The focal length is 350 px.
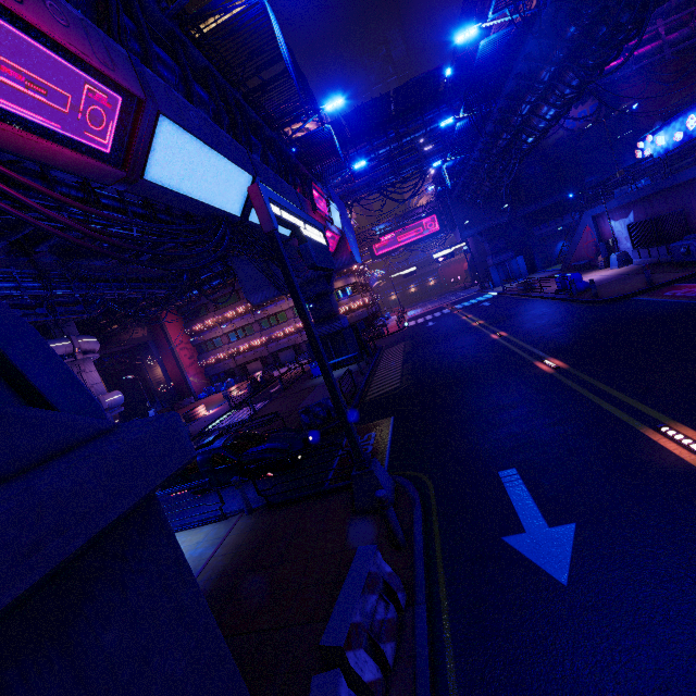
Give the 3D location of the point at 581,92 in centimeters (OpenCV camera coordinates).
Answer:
(1213, -1326, 1809)

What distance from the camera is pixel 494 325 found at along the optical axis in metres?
22.5

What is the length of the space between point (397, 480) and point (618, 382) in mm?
6550

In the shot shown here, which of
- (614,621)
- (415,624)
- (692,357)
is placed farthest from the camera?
(692,357)

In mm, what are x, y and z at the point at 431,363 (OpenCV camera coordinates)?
(4527, 858, 18938)

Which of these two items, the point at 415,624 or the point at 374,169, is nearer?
the point at 415,624

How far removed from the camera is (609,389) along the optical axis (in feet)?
29.9

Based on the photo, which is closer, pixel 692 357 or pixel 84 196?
pixel 692 357

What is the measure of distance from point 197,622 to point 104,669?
2.62 ft

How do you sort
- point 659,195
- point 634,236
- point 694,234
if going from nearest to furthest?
point 694,234, point 659,195, point 634,236

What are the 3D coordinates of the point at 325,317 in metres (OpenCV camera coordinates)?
(-1.85, -2.57, 28.88)

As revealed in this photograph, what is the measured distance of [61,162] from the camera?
238 inches

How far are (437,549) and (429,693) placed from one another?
7.59 ft

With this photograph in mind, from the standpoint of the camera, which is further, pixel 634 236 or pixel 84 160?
pixel 634 236

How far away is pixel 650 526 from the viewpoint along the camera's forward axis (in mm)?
4949

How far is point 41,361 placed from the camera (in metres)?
4.87

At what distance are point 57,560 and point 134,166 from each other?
7725 mm

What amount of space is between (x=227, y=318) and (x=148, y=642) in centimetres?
4627

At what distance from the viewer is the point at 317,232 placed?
11.1 metres

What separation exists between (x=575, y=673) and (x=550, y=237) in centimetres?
4712

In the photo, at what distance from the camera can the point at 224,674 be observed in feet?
9.60

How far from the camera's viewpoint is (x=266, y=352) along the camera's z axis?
1807 inches

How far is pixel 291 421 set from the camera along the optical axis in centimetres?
1725
